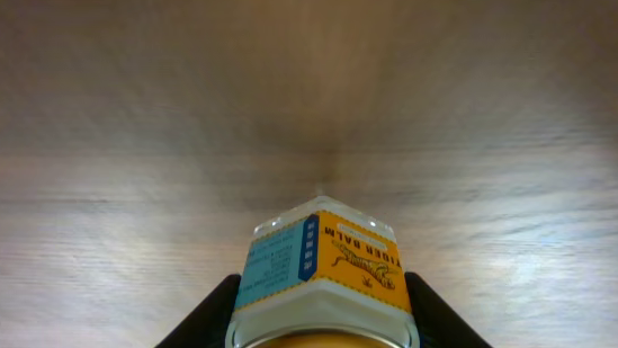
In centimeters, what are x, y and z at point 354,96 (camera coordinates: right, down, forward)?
(1.5, -2.6, 11.9)

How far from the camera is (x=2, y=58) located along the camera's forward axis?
0.121 m

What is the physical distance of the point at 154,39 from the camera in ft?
0.380

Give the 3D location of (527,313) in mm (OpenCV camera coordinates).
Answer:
(93, 60, 152)

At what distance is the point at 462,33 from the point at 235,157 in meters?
0.085

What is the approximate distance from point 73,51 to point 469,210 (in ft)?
0.478

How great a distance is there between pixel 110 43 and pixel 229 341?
98mm

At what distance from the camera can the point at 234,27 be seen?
11.3 centimetres

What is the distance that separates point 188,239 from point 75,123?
0.057 metres

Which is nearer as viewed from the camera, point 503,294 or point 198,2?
point 198,2

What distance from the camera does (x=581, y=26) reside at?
10.6 centimetres

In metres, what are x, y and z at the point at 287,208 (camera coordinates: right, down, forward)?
(-0.008, 0.013, 0.138)

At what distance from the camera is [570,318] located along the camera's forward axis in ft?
0.497

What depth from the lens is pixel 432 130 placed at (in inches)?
4.81

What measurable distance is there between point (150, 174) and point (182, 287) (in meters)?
0.052

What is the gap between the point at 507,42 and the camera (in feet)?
0.359

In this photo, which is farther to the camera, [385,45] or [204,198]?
[204,198]

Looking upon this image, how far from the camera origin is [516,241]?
0.137 meters

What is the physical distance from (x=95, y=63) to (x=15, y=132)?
0.041m

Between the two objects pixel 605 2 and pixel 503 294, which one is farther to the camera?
pixel 503 294

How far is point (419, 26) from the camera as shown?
0.109 meters
